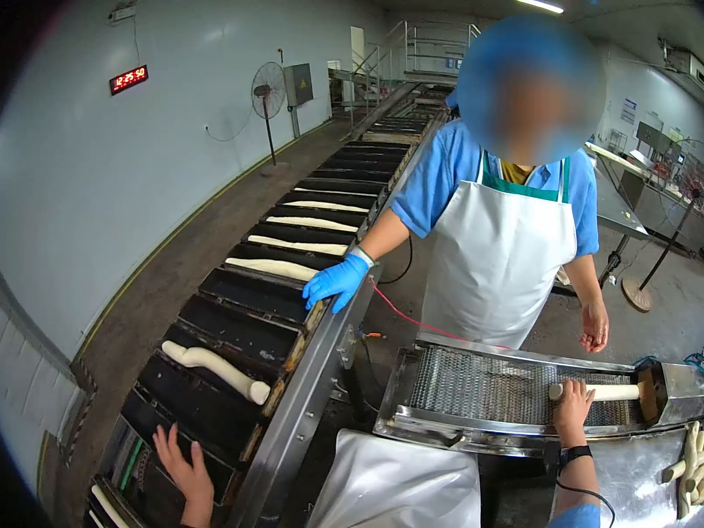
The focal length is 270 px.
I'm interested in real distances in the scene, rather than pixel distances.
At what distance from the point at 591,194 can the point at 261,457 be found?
90.4 cm

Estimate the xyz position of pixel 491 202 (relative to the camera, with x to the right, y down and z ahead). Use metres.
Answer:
(0.280, -0.129, 0.489)

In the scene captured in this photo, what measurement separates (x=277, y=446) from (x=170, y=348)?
37.1 cm

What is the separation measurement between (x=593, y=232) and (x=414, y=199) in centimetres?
47.0

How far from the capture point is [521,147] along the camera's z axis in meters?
0.480

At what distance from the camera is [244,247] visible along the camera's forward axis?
2.660ft

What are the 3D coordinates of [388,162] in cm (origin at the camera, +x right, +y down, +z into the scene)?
(17.4, -51.1, 128.9)

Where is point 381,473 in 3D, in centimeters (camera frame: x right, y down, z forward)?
(5.4, 48.8, 49.3)

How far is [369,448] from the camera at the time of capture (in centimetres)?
55.9

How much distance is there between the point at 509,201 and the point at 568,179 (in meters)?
0.163

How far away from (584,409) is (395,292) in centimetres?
133.6

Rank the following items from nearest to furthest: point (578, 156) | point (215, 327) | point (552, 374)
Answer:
point (578, 156), point (552, 374), point (215, 327)

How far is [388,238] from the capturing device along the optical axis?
0.638m

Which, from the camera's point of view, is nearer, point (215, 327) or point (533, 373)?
point (533, 373)

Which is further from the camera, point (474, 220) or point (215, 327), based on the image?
point (215, 327)

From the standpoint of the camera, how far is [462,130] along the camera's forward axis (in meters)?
0.490

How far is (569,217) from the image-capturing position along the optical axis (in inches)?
17.34

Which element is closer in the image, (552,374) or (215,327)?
(552,374)

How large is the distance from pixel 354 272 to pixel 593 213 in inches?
23.91

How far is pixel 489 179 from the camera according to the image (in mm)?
493

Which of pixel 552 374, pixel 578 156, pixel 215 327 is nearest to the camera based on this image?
pixel 578 156

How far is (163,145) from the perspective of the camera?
7.495ft

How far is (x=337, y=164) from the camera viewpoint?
48.35 inches
